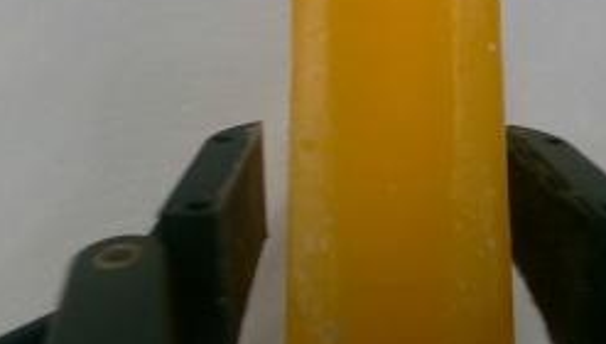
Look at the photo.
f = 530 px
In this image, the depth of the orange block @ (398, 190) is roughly seventy-six millimetres.
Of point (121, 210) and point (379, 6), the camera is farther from point (121, 210).
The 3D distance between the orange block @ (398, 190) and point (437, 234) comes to eight millimetres.
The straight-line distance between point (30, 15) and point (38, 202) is fifty-one millimetres.
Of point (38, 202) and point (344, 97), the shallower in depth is point (344, 97).
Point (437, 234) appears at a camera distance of seventy-four millimetres.
